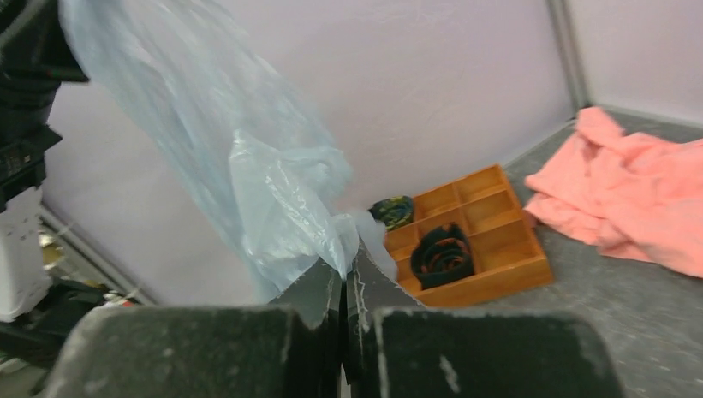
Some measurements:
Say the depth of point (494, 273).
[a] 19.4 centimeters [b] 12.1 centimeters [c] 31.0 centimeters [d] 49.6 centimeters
d
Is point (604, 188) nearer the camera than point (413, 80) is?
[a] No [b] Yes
b
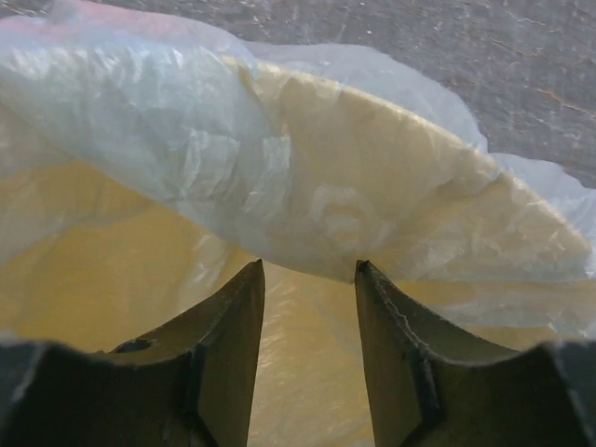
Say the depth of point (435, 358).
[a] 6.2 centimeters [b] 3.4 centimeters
a
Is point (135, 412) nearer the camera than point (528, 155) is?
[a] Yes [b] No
a
